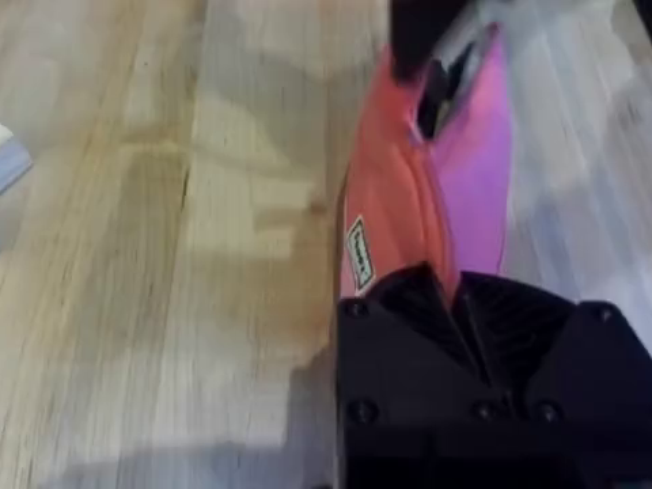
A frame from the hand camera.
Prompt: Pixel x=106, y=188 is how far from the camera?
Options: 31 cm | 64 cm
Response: 31 cm

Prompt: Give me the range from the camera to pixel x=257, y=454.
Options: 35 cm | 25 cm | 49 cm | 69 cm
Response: 25 cm

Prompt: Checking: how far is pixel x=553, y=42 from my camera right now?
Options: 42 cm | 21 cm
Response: 42 cm

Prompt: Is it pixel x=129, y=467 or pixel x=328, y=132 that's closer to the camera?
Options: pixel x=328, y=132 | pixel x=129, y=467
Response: pixel x=129, y=467

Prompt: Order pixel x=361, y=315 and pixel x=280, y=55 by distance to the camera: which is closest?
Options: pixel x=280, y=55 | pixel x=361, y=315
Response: pixel x=361, y=315

